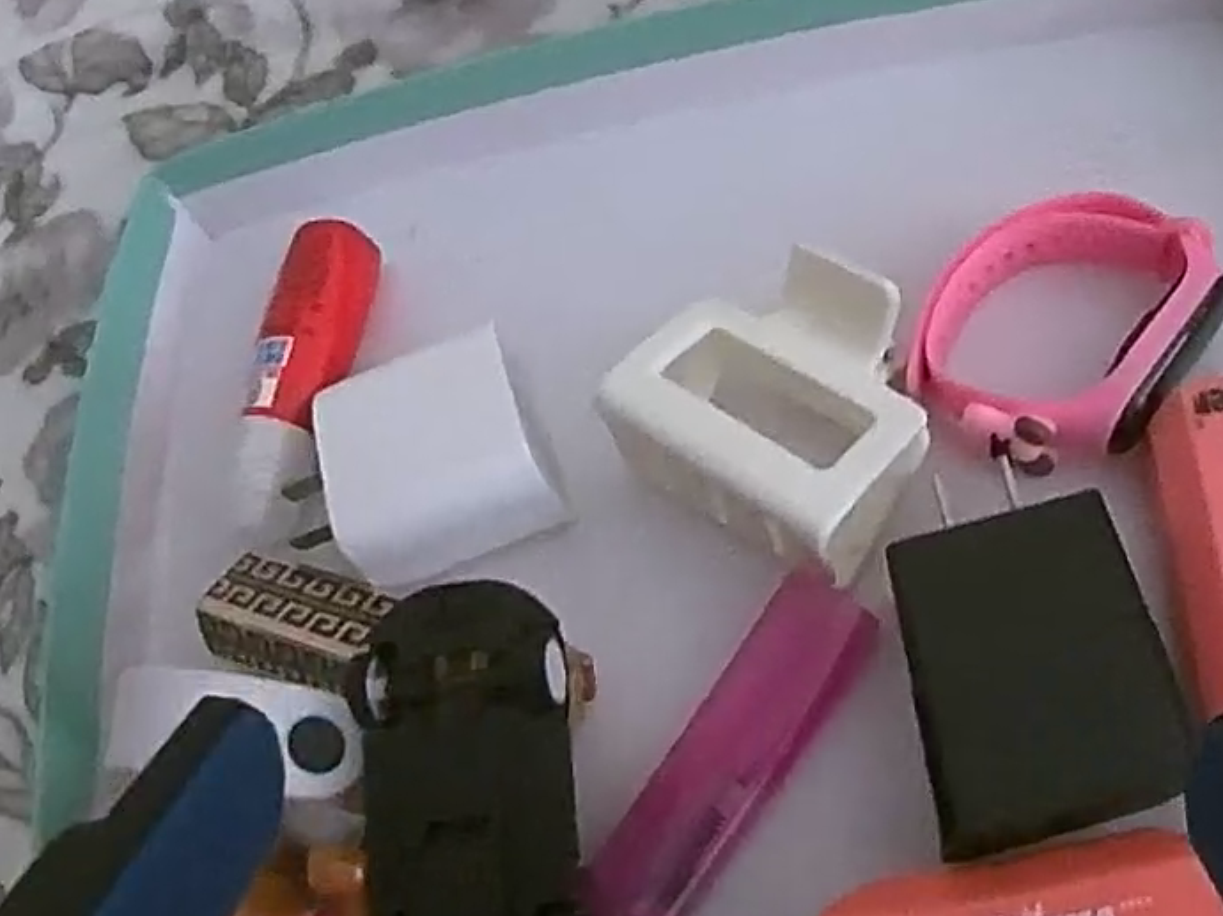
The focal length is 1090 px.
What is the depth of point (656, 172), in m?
0.25
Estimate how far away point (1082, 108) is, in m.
0.24
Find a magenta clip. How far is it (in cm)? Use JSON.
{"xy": [741, 768], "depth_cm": 17.5}
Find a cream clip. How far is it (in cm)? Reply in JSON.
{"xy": [770, 429], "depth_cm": 19.4}
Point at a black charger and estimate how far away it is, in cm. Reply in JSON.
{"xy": [1034, 667], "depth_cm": 15.6}
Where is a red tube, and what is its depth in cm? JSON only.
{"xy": [321, 319], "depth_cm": 22.9}
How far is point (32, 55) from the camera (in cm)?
33.0
